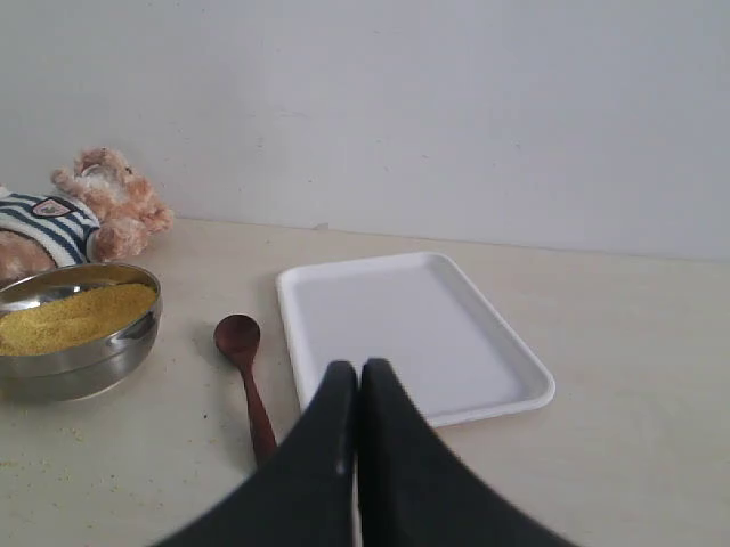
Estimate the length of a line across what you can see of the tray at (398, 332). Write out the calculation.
Real span ≈ 20.1 cm
Edge pixels: (290, 356), (511, 329)
Apparent span = √((511 - 290)² + (356 - 329)²) = 223 px
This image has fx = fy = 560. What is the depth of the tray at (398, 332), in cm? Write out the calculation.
Depth = focal length × real span / apparent span = 560 × 20.1 / 223 = 50.5 cm
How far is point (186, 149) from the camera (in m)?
0.730
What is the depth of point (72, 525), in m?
0.342
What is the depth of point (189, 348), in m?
0.506
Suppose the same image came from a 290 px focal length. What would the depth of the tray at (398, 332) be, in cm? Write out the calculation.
Depth = focal length × real span / apparent span = 290 × 20.1 / 223 = 26.1 cm
